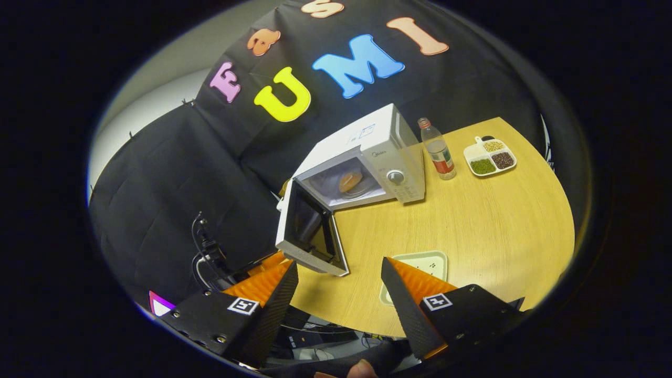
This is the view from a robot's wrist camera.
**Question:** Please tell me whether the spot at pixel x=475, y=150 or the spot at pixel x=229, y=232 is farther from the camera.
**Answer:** The spot at pixel x=229, y=232.

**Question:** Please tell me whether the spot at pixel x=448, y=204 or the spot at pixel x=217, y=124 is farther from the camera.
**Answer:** The spot at pixel x=217, y=124.

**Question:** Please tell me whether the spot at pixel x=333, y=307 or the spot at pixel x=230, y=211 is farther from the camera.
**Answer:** The spot at pixel x=230, y=211.

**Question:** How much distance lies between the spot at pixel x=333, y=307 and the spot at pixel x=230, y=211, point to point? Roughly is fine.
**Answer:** About 117 cm.

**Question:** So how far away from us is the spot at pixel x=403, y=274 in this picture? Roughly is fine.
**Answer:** About 10 cm.

